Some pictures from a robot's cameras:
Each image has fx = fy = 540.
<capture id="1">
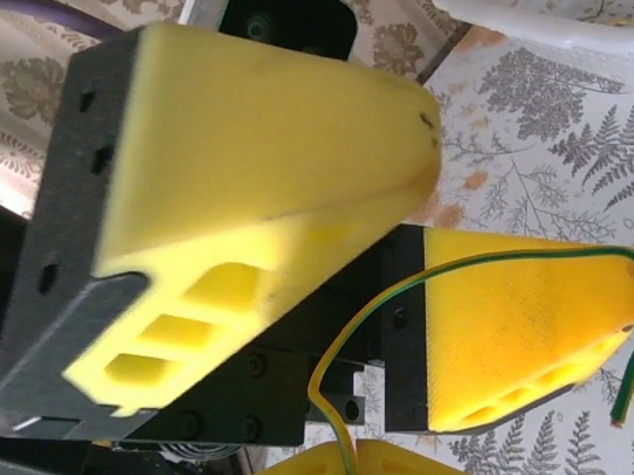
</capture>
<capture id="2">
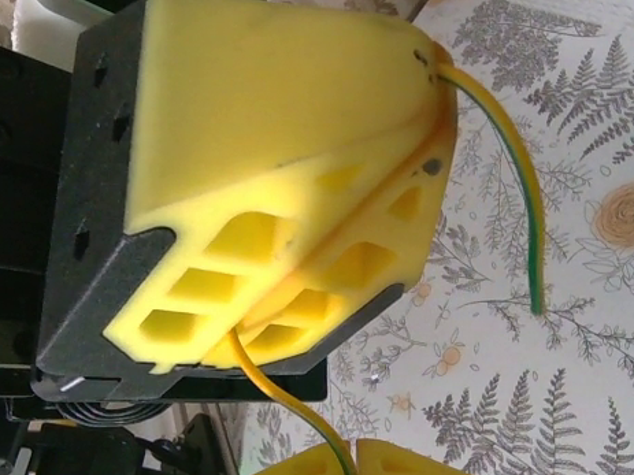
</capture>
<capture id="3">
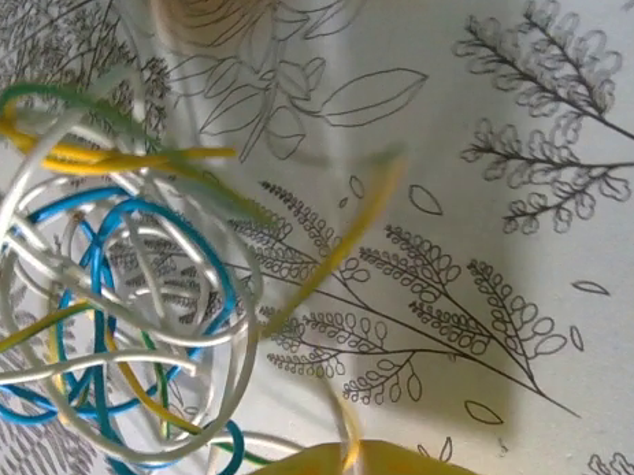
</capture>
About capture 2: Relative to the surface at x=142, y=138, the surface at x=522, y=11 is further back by 14.6 in.
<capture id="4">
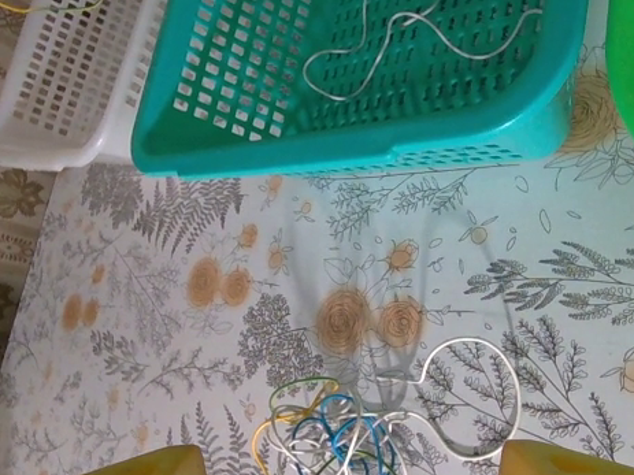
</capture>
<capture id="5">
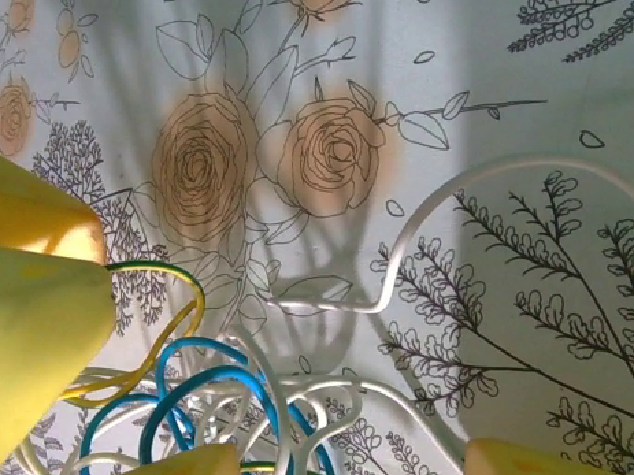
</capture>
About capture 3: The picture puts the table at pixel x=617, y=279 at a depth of 2.9 in.
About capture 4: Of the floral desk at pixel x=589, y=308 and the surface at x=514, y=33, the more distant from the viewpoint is the surface at x=514, y=33.
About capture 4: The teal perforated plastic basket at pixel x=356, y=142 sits 8.2 in from the camera.
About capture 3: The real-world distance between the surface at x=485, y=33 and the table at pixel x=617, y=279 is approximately 1.7 in.
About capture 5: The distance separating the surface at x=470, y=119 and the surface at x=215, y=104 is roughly 2.7 in.
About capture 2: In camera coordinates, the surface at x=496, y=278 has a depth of 12.8 in.
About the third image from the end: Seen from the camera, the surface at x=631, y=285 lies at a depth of 2.9 in.
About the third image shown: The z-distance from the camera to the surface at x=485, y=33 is 3.3 in.
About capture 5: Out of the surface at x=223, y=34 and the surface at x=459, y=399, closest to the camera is the surface at x=459, y=399.
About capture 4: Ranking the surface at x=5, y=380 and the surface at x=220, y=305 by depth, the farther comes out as the surface at x=5, y=380.
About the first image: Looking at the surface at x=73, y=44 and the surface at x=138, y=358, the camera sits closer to the surface at x=138, y=358.
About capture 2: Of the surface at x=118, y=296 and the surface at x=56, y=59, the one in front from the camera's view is the surface at x=118, y=296.
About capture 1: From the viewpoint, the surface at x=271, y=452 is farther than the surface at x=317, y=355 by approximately 12.4 in.
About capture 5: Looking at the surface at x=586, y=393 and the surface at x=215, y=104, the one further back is the surface at x=215, y=104.
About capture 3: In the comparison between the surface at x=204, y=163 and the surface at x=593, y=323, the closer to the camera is the surface at x=593, y=323.
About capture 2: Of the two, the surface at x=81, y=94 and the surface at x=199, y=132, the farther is the surface at x=81, y=94.
